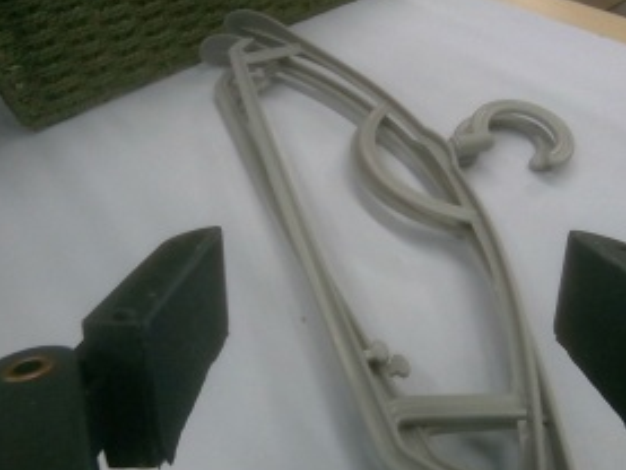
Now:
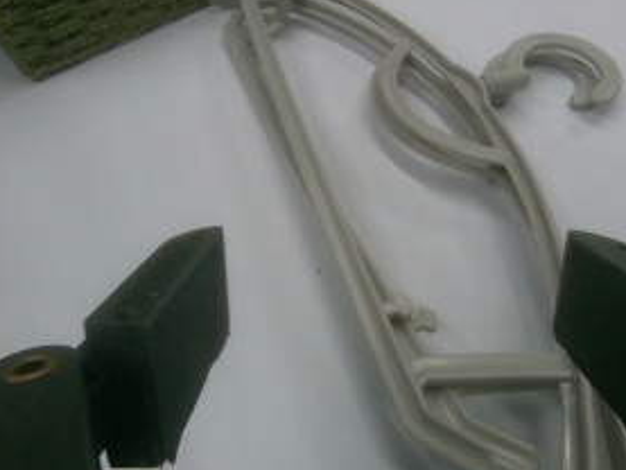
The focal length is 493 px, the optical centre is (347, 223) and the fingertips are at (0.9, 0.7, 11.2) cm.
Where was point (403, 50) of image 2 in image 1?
[380, 113]
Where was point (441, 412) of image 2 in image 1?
[413, 449]
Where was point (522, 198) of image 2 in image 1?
[486, 252]
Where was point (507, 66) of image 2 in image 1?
[473, 130]
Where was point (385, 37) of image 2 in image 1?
[364, 99]
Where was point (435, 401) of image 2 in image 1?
[407, 439]
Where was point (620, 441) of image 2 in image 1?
out of view
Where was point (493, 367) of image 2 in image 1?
[460, 406]
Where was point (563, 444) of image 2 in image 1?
out of view
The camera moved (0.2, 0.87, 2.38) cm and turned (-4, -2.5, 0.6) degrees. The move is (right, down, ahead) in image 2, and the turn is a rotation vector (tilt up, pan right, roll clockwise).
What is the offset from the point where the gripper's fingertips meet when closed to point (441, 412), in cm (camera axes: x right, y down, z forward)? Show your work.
Same point in image 1: (413, 449)
Lens distortion: small
Corrected for the turn = (413, 449) rotated by (4, 2.5, -0.6) degrees = (435, 409)
Parallax in x = 435 − 441 = -6 px, too small to triangulate
Estimated depth ≈ 17.0 cm
Right of the camera = (x − centre x) × depth / focal length = (441 − 347) × 17.0 / 493 = 3.2 cm
Down from the camera = (y − centre y) × depth / focal length = (412 − 223) × 17.0 / 493 = 6.5 cm
From the fingertips = (right, down, depth) − fingertips = (3.2, 6.5, 17.0) − (0.9, 0.7, 11.2) = (2.3, 5.8, 5.8) cm
Would closing now pinch that exact spot? no
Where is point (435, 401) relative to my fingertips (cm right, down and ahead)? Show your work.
Same point in image 1: (407, 439)
Lens distortion: small
Corrected for the turn = (407, 439) rotated by (4, 2.5, -0.6) degrees = (429, 400)
Parallax in x = 429 − 435 = -6 px, too small to triangulate
Estimated depth ≈ 17.2 cm
Right of the camera = (x − centre x) × depth / focal length = (435 − 347) × 17.2 / 493 = 3.1 cm
Down from the camera = (y − centre y) × depth / focal length = (401 − 223) × 17.2 / 493 = 6.2 cm
From the fingertips = (right, down, depth) − fingertips = (3.1, 6.2, 17.2) − (0.9, 0.7, 11.2) = (2.2, 5.5, 6.0) cm
Would closing now pinch that exact spot? no
